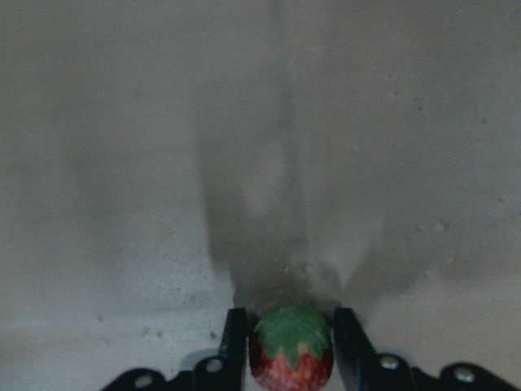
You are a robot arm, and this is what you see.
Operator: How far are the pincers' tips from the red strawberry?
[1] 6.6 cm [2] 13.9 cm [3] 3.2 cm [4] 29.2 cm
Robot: 3
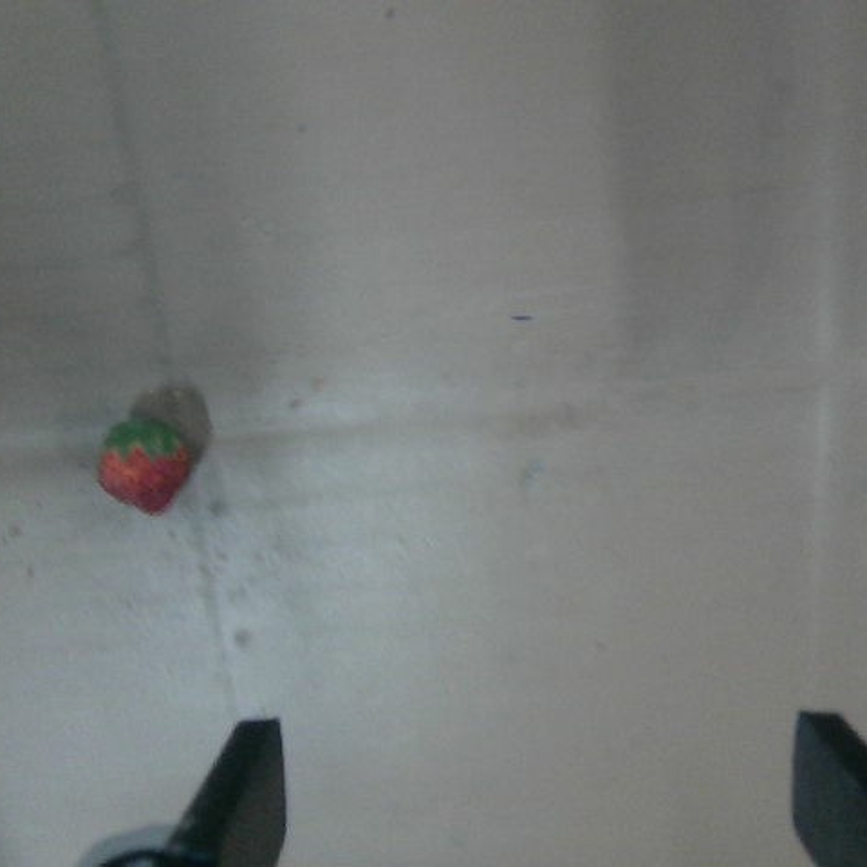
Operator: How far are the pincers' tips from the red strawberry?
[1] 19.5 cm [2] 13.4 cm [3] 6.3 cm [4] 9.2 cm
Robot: 1
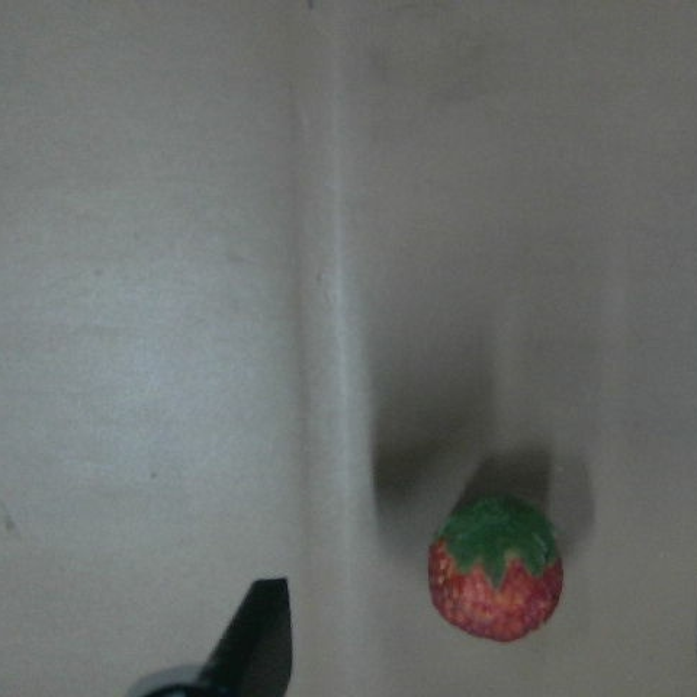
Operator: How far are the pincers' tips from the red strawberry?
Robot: 1.5 cm
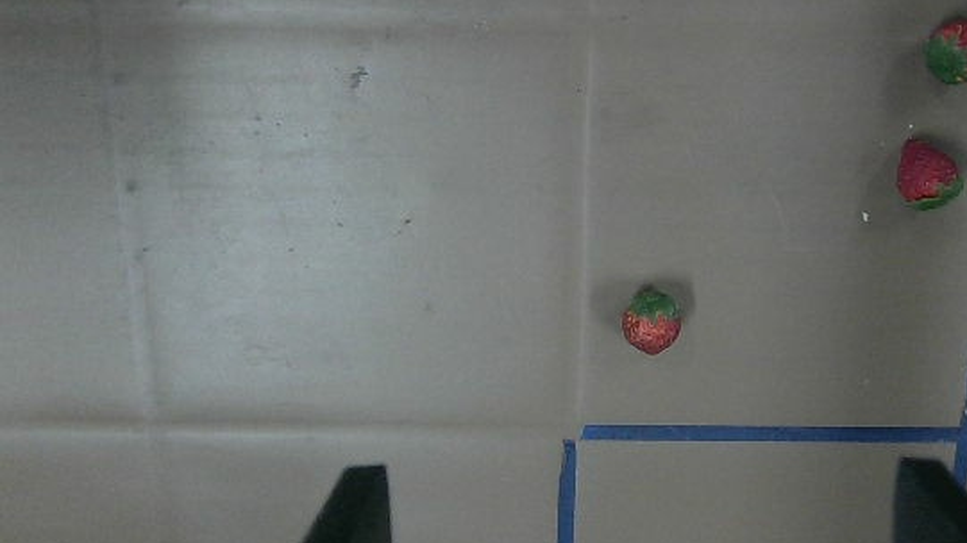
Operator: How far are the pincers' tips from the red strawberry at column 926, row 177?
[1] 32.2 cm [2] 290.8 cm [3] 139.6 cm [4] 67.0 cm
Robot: 1
